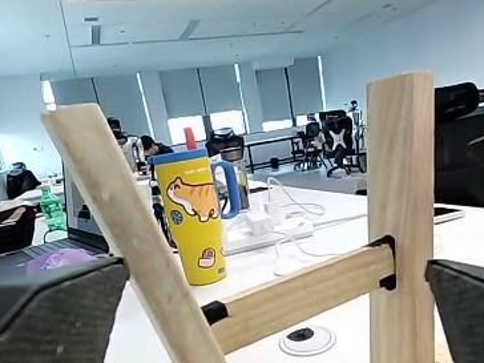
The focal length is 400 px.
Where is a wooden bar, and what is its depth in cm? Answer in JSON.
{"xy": [79, 128], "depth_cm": 14.1}
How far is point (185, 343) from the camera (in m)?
0.162
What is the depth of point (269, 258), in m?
0.704
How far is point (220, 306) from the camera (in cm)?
18.1
